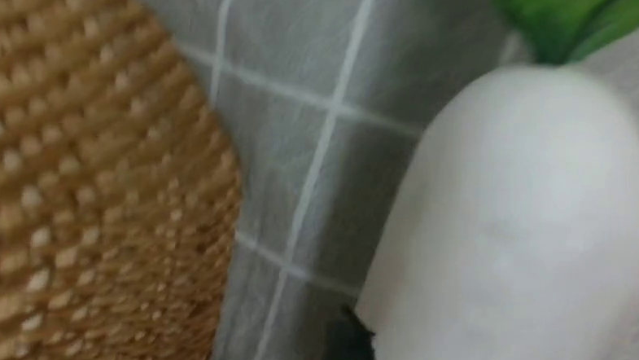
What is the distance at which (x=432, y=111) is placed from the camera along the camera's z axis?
0.203 m

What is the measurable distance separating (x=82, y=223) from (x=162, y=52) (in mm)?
72

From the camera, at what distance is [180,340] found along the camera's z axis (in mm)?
210

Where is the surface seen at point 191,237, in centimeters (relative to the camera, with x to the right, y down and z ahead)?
(-3.6, 1.6, 20.3)

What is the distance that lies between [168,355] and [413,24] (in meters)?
0.115

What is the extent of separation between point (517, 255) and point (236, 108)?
0.104 metres

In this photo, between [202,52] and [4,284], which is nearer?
[4,284]

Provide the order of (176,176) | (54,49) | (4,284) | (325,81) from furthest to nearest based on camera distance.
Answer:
(325,81), (176,176), (54,49), (4,284)

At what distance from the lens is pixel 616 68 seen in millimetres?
189

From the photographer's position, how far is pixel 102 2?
0.196 metres

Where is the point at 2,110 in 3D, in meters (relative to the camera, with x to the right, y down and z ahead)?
(-0.062, -0.014, 0.141)

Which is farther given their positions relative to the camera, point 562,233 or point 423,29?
point 423,29

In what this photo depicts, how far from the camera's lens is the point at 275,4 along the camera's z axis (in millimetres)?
215

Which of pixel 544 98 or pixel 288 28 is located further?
pixel 288 28

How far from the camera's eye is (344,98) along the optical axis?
21.1 centimetres

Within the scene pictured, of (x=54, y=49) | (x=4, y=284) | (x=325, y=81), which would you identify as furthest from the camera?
(x=325, y=81)

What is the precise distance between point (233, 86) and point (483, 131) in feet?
0.300

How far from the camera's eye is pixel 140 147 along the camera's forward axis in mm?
177

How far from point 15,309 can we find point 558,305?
10.7cm

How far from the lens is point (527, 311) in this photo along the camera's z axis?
15.1cm

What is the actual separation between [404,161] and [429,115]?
1.5 centimetres

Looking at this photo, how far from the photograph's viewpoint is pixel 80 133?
0.158 m

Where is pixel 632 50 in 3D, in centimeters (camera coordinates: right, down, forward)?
(7.7, -3.2, 18.7)
